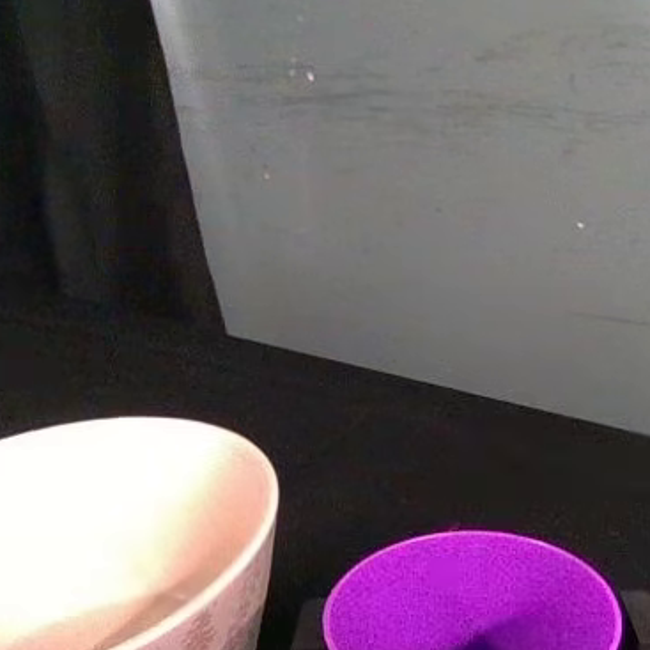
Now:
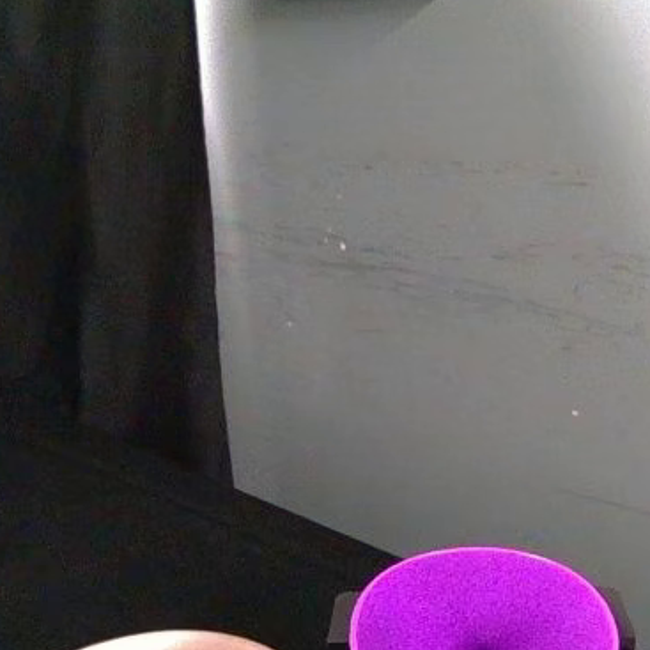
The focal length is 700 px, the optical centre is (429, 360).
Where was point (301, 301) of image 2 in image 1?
[276, 148]
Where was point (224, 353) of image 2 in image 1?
[204, 220]
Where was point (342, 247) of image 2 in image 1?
[310, 77]
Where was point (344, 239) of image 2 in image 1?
[311, 68]
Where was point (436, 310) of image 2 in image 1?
[419, 133]
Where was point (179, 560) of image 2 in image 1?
[150, 397]
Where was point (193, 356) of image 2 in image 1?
[169, 221]
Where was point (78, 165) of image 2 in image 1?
[6, 14]
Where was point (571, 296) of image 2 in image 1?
[566, 90]
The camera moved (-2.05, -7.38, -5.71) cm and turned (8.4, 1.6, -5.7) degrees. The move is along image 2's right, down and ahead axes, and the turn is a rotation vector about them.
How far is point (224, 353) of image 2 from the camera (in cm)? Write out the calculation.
Same point in image 1: (204, 220)
Lens distortion: small
Corrected for the turn = (204, 220) rotated by (-8.4, -1.6, 5.7) degrees = (197, 301)
Disparity in y = 301 - 353 = -52 px
Pixels from centre = 301 - 360 = -59 px
Depth = (focal length × move down - pixels from centre × move ahead) / disparity = (700 × (-7.38) - (-59) × (-5.71)) / (-52) = (-5166 - 336.89) / (-52) = -5502.89 / (-52) = 105.8 cm
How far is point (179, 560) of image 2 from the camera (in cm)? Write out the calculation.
Same point in image 1: (150, 397)
Lens distortion: small
Corrected for the turn = (150, 397) rotated by (-8.4, -1.6, 5.7) degrees = (115, 472)
Disparity in y = 472 - 560 = -88 px
Pixels from centre = 472 - 360 = 112 px
Depth = (focal length × move down - pixels from centre × move ahead) / disparity = (700 × (-7.38) - 112 × (-5.71)) / (-88) = (-5166 - (-639.52)) / (-88) = -4526.48 / (-88) = 51.4 cm
